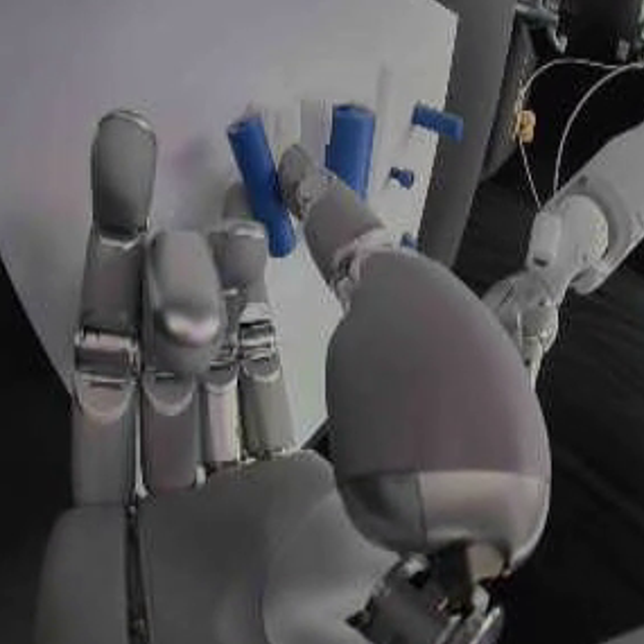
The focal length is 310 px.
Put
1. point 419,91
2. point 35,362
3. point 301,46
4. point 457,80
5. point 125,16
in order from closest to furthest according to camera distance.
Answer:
1. point 125,16
2. point 35,362
3. point 301,46
4. point 419,91
5. point 457,80

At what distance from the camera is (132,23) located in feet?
0.23

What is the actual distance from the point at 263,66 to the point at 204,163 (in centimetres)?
4.6

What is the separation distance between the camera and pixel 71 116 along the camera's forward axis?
0.224ft

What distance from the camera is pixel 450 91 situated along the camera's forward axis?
0.31 metres

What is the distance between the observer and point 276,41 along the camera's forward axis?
0.377 ft

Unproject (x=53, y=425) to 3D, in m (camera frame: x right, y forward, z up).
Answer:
(-0.128, 0.109, -0.045)

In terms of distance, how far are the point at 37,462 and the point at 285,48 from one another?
211 mm

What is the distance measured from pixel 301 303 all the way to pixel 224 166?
113mm

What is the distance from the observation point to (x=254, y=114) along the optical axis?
0.411 ft

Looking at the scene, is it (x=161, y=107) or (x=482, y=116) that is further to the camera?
(x=482, y=116)

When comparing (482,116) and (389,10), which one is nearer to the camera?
(389,10)

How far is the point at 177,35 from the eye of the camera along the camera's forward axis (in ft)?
0.27

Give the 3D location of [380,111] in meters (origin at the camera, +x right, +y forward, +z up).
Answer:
(0.045, 0.199, 0.121)

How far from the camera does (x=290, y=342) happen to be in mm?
235

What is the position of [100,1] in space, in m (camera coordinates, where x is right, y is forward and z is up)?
(-0.069, 0.057, 0.080)

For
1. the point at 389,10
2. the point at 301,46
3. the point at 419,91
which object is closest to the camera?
the point at 301,46

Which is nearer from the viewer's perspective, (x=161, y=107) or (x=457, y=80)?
(x=161, y=107)

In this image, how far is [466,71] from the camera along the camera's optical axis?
0.33 m

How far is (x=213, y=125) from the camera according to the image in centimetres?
11.3

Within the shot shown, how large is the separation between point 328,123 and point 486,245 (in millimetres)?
2298

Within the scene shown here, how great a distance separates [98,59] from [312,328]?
0.21 metres

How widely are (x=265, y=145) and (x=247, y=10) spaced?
1.96 inches
